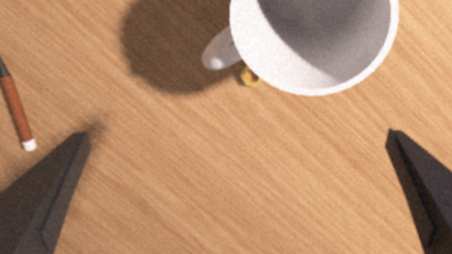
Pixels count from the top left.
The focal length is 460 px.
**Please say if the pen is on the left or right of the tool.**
Left.

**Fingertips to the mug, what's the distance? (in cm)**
About 20.0cm.

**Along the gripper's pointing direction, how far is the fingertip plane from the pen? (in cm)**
About 21.0cm.

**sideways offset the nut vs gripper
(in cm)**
Right by 0.7cm.

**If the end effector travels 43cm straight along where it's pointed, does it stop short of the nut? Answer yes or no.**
No.

